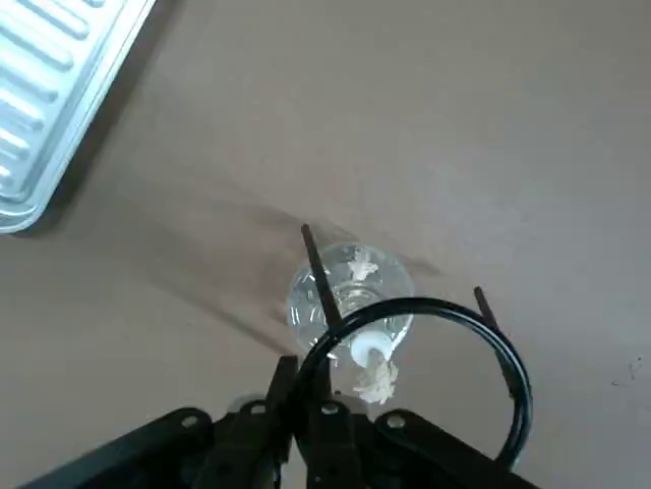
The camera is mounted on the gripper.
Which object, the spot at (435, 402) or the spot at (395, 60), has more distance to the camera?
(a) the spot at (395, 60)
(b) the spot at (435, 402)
(b)
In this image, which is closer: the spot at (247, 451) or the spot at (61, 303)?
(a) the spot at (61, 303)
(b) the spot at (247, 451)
(b)
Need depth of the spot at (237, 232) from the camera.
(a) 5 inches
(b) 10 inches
(b)
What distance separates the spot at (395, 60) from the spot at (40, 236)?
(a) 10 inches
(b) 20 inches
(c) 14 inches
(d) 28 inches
(a)
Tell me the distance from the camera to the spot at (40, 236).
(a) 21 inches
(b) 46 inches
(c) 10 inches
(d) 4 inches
(c)
